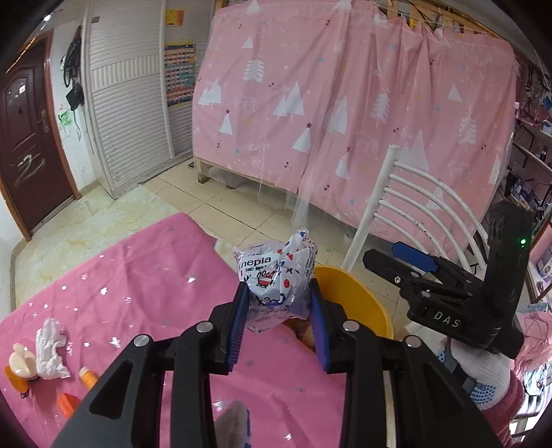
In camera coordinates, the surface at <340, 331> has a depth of 0.08 m.
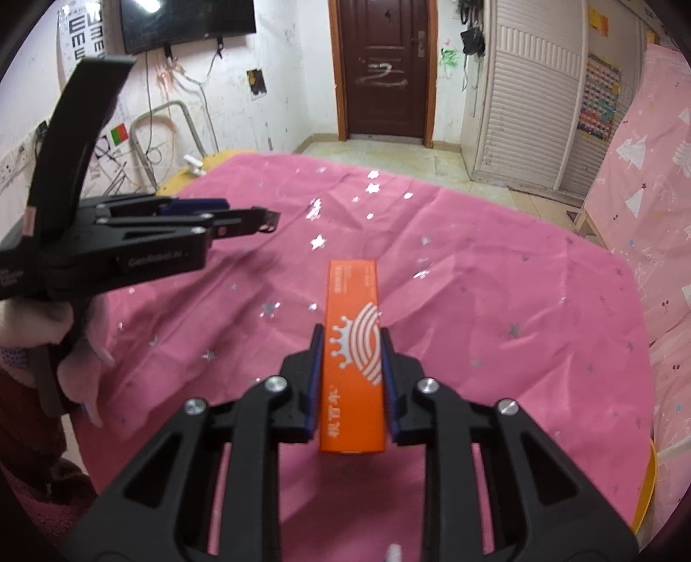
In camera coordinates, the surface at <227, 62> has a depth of 1.02 m.
